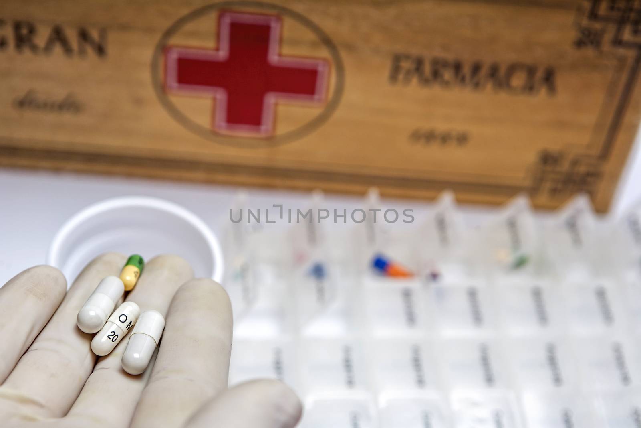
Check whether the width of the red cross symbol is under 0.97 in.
no
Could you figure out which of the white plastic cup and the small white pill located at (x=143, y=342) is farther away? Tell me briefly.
I'd go with the white plastic cup.
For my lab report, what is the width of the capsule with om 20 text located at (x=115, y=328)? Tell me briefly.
I'd put it at 0.2 in.
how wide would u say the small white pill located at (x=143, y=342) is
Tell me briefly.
My estimate is 0.3 in.
